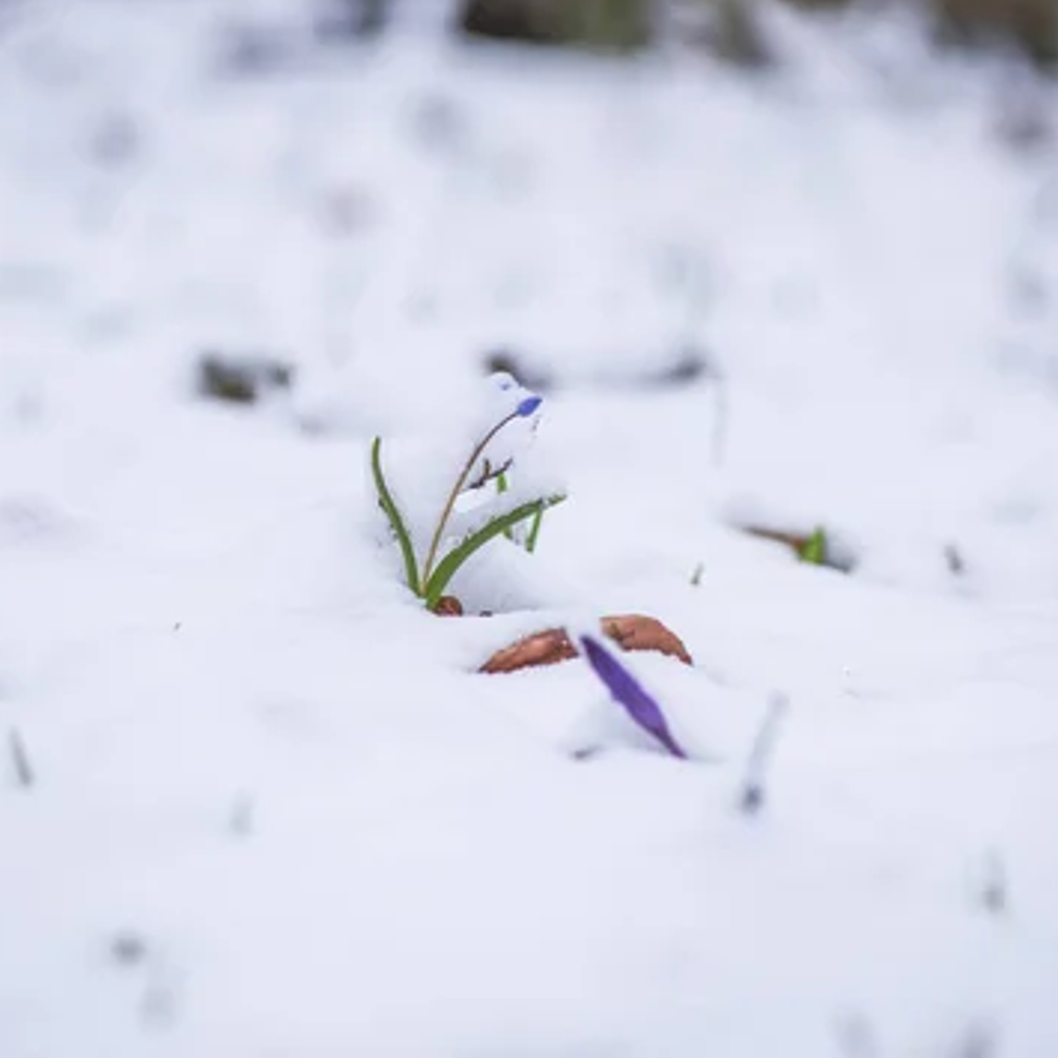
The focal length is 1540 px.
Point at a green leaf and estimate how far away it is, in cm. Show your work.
Location: (397, 523)
Opposite edges: (374, 439), (418, 591)
Apparent size = sqrt((418 - 374)^2 + (591 - 439)^2) = 158 px
Actual size: about 4.9 cm
Distance = focal length * actual size / apparent size = 1540 * 4.9 / 158 = 47.8 cm
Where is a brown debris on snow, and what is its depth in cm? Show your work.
Location: (564, 648)
Opposite edges: (484, 663), (675, 633)
Apparent size = sqrt((675 - 484)^2 + (663 - 633)^2) = 193 px
Actual size: about 5.8 cm
Distance = focal length * actual size / apparent size = 1540 * 5.8 / 193 = 46.3 cm
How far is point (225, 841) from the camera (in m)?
0.381
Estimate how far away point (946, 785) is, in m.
0.410
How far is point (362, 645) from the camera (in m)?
0.455
